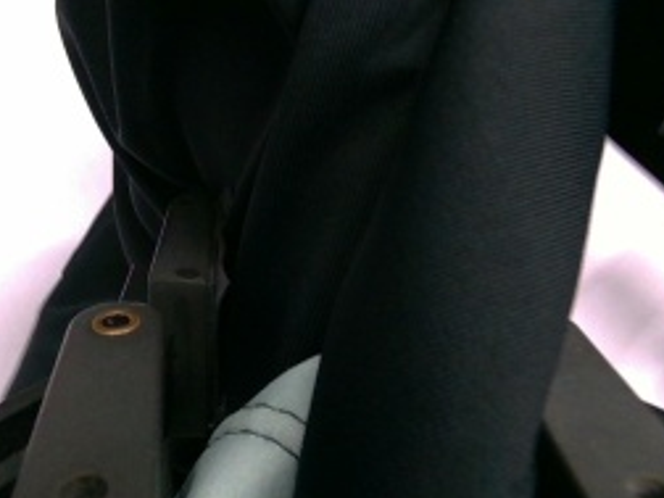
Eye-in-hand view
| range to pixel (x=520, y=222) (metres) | 0.065 |
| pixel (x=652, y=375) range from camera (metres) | 0.315 |
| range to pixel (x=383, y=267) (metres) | 0.066 |
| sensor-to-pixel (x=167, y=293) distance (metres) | 0.083 |
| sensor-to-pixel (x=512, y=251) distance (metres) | 0.064 |
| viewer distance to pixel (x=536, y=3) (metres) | 0.067 |
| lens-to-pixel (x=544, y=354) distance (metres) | 0.065 |
